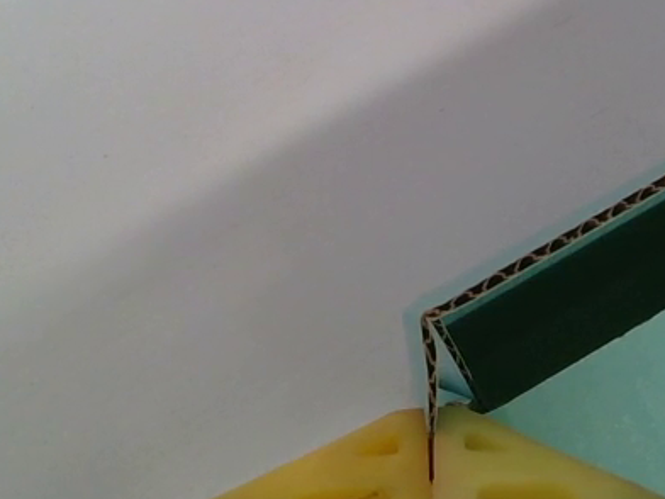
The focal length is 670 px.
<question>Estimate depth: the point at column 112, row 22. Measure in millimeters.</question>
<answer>About 255 mm.</answer>
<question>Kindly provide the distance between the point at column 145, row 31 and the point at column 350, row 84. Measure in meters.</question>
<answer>About 0.080 m.</answer>
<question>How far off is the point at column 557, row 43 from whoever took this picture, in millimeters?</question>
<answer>About 240 mm.</answer>
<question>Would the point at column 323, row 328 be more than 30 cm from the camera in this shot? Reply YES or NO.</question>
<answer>NO.</answer>
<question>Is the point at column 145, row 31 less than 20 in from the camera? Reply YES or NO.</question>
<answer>YES.</answer>
